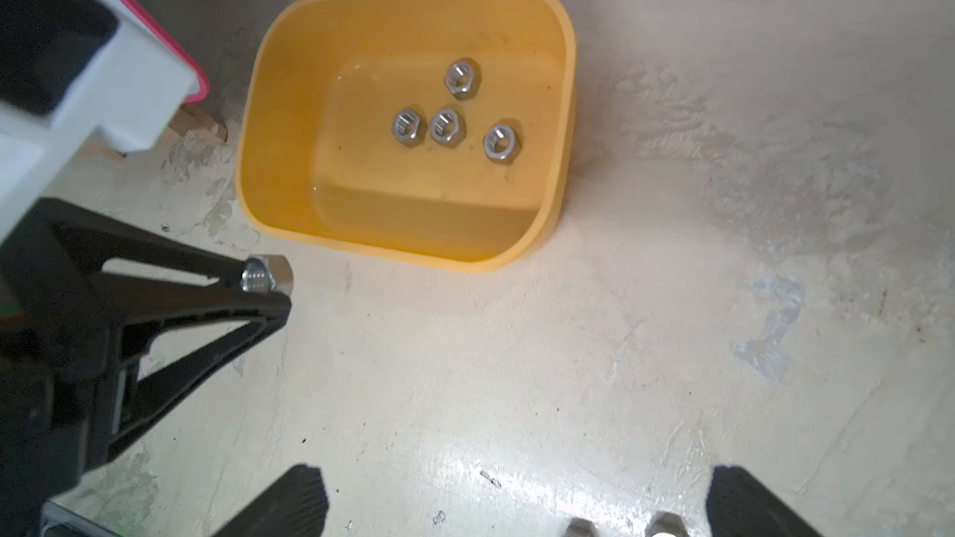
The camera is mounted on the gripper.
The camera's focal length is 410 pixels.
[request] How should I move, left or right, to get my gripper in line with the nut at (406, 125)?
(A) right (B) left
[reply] B
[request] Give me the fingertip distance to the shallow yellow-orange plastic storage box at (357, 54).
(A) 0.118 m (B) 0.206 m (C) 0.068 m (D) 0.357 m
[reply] D
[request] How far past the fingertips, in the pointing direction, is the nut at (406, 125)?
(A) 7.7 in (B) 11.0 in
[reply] B
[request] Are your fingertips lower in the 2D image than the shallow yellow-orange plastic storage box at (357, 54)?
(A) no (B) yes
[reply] B
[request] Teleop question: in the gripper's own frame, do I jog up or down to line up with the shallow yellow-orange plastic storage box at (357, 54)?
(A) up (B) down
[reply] A
